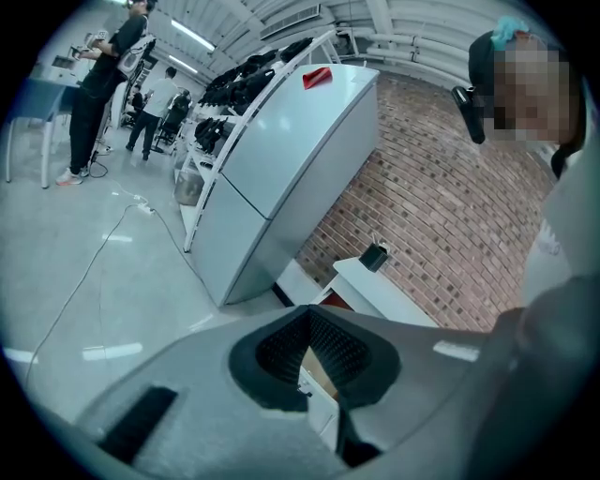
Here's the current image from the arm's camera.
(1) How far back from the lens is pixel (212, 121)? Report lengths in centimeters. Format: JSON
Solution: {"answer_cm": 88.2}
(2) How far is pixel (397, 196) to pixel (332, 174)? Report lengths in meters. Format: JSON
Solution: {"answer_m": 0.514}
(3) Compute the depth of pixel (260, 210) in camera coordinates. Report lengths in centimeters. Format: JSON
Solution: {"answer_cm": 58.3}
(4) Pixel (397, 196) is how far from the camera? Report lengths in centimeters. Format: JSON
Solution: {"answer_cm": 84.8}
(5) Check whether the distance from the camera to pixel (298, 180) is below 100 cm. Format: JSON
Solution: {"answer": true}
